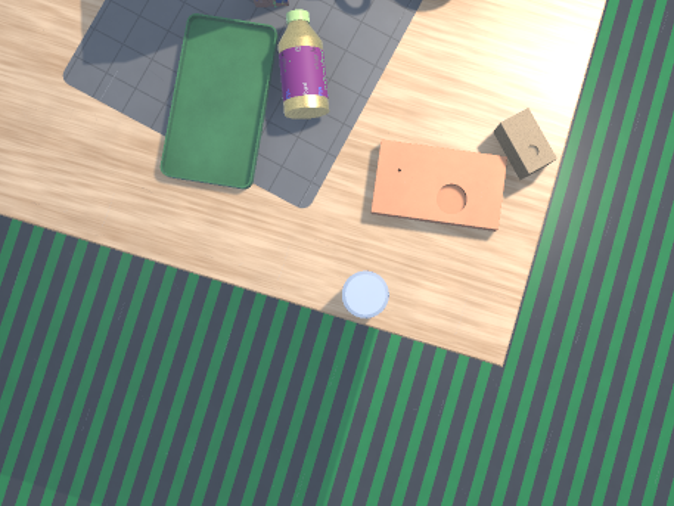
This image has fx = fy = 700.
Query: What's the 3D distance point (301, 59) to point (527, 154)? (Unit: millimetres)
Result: approximately 307 mm
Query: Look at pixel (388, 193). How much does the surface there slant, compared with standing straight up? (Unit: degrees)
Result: approximately 90 degrees
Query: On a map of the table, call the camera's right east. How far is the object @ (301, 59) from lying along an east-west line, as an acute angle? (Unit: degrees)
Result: approximately 84 degrees
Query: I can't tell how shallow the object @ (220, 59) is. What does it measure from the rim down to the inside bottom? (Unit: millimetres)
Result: approximately 12 mm
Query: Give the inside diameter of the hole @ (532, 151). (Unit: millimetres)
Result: approximately 16 mm
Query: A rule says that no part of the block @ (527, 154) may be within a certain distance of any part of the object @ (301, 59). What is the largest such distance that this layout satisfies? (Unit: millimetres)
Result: approximately 217 mm
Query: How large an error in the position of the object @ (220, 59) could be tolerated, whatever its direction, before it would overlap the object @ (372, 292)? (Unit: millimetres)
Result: approximately 181 mm
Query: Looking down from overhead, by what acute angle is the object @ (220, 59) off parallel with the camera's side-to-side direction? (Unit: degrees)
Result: approximately 81 degrees
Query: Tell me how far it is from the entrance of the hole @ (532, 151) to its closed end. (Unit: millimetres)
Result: approximately 4 mm
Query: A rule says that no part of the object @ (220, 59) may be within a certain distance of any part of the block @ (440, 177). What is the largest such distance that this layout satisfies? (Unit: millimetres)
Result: approximately 158 mm
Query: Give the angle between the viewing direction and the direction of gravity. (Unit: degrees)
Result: approximately 4 degrees
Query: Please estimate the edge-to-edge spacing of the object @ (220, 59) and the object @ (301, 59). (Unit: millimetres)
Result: approximately 10 mm
